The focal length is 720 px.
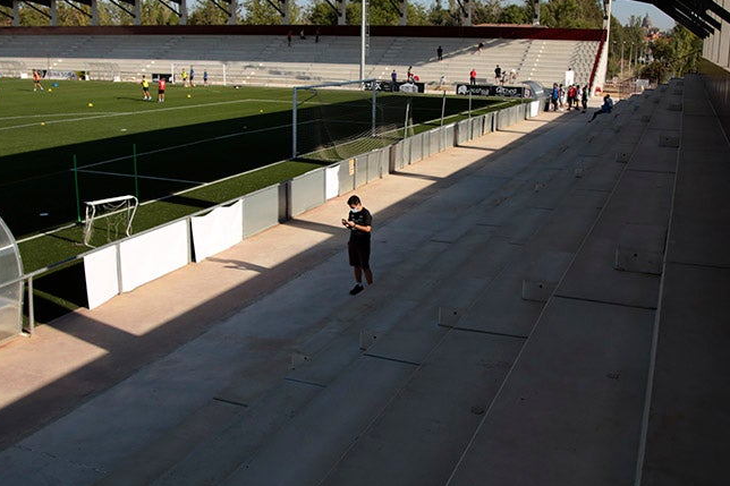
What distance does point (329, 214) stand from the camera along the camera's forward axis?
1738 cm

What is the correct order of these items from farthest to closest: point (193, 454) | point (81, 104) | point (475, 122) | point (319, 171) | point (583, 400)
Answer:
point (81, 104) → point (475, 122) → point (319, 171) → point (193, 454) → point (583, 400)

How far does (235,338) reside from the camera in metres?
9.95

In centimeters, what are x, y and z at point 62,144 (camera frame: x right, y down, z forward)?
(-1094, -358, 2578)

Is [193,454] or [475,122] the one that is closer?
[193,454]

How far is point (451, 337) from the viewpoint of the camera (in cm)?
658

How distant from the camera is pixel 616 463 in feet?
12.7

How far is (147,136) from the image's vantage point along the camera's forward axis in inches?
1107

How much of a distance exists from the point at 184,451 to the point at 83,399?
2.03m

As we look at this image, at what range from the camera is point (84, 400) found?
328 inches

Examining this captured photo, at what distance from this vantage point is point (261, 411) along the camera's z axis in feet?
23.2

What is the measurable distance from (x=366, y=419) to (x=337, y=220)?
11.0 m

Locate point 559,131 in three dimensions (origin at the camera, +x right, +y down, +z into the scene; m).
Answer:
(8.78, -5.04, 32.51)

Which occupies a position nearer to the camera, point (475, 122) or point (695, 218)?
point (695, 218)

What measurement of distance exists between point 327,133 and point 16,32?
62.1 m

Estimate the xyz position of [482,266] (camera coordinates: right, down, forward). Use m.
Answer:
(1.88, 0.37, 11.62)

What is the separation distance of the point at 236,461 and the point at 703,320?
376 cm

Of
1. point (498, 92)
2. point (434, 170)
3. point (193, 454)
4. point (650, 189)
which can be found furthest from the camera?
point (498, 92)

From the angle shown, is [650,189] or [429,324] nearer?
[429,324]

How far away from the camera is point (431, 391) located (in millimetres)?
5356

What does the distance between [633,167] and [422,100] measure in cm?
3407

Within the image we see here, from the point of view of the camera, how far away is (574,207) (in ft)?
40.7

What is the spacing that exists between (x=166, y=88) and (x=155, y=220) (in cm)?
3846
